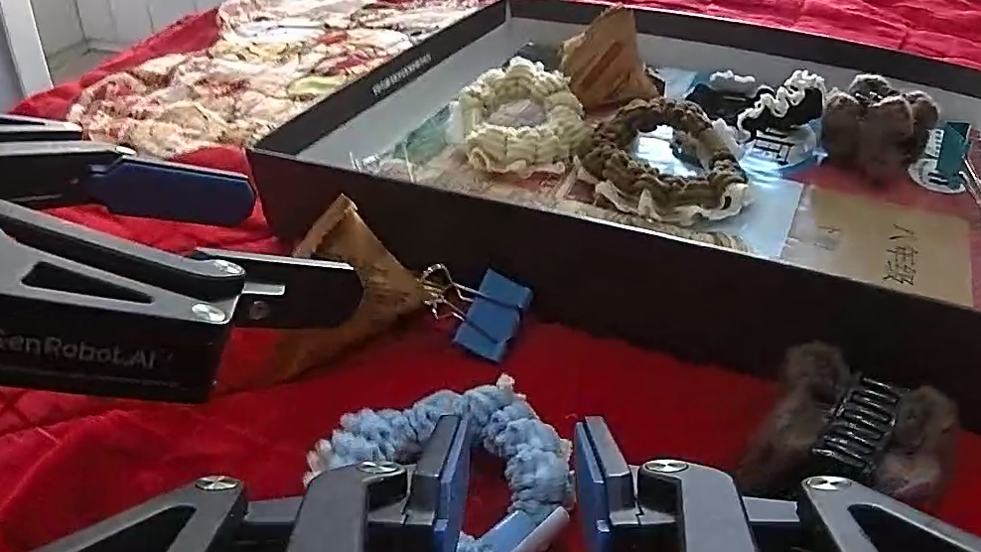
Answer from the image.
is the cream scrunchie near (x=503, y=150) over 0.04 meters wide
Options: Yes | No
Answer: Yes
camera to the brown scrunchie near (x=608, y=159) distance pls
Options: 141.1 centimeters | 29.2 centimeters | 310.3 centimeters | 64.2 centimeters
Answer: 29.2 centimeters
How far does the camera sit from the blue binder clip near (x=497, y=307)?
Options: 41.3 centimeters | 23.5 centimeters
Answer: 23.5 centimeters
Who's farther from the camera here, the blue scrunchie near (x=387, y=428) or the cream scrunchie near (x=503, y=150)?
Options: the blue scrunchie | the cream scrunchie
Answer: the cream scrunchie
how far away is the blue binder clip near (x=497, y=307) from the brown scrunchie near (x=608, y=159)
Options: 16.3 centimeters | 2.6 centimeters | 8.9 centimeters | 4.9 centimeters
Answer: 8.9 centimeters
